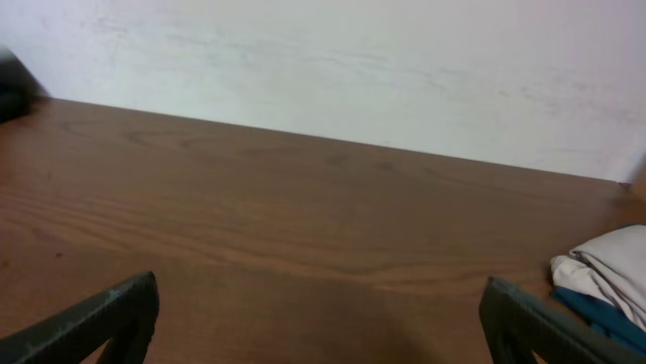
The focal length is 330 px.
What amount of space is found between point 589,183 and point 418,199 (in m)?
0.381

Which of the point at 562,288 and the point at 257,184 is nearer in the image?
the point at 562,288

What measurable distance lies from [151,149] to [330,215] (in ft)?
0.980

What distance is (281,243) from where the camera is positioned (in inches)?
14.17

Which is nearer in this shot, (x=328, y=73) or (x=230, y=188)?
(x=230, y=188)

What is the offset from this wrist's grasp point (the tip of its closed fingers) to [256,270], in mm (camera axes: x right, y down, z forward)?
(-62, 54, 228)

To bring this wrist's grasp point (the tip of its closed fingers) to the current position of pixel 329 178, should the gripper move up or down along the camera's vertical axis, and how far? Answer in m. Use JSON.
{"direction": "up", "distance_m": 0.038}

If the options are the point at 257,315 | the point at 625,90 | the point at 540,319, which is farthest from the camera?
the point at 625,90

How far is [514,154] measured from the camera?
2.000ft

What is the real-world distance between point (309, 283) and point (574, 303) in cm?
26.4

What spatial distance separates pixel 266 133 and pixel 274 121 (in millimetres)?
29

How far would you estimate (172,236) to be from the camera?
0.347m

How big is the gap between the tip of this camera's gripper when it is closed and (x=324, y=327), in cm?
20.4

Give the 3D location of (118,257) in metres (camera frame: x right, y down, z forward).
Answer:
(-0.194, 0.074, 0.312)

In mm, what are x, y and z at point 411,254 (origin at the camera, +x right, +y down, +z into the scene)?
(104, 84, 373)

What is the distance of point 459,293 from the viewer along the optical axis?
33.0 centimetres

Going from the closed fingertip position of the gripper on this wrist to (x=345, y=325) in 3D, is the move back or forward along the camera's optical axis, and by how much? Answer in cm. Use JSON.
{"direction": "forward", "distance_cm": 18.8}

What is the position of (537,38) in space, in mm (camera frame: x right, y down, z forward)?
(343, -223, 511)

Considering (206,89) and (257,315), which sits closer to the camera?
(257,315)

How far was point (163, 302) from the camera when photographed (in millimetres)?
277

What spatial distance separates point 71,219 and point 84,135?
22.1 centimetres

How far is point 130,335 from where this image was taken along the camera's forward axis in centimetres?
8.3

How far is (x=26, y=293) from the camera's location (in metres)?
0.268

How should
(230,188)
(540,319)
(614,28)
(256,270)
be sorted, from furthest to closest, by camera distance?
(614,28)
(230,188)
(256,270)
(540,319)

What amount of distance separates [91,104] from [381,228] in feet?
1.926

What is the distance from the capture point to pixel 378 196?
0.469m

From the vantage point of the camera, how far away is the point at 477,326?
0.980ft
